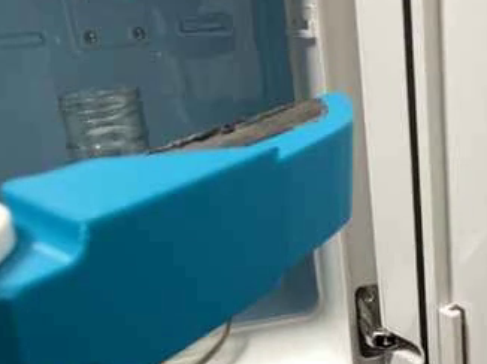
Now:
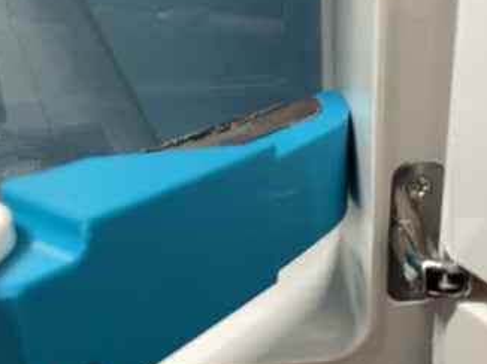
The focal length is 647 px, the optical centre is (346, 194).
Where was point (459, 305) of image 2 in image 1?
[394, 352]
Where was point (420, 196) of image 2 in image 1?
[370, 301]
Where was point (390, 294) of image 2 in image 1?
[362, 354]
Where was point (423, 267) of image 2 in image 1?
[374, 335]
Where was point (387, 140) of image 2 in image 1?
[350, 275]
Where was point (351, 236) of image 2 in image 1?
[338, 326]
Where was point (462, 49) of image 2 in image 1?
[377, 233]
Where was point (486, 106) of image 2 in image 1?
[390, 258]
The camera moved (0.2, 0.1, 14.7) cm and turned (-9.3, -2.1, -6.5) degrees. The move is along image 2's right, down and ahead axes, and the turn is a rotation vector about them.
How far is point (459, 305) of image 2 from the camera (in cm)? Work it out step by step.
Same point in image 1: (394, 352)
Lens distortion: small
With the camera's turn undone = (394, 352) rotated by (9.3, 2.1, 6.5) degrees = (404, 250)
Shift in x = 404 - 459 = -55 px
Pixels from centre = 404 - 346 = 58 px
Depth = (focal length * move right - pixels from centre * move ahead) / shift = (647 * 0.2 - 58 * 14.7) / (-55) = (129.4 - 852.6) / (-55) = -723.2 / (-55) = 13.1 cm
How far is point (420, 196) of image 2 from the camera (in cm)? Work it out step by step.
Same point in image 1: (370, 301)
Lens distortion: small
With the camera's turn undone = (370, 301) rotated by (9.3, 2.1, 6.5) degrees = (387, 199)
Shift in x = 387 - 420 = -33 px
Pixels from centre = 387 - 346 = 41 px
Depth = (focal length * move right - pixels from centre * move ahead) / shift = (647 * 0.2 - 41 * 14.7) / (-33) = (129.4 - 602.7) / (-33) = -473.3 / (-33) = 14.3 cm
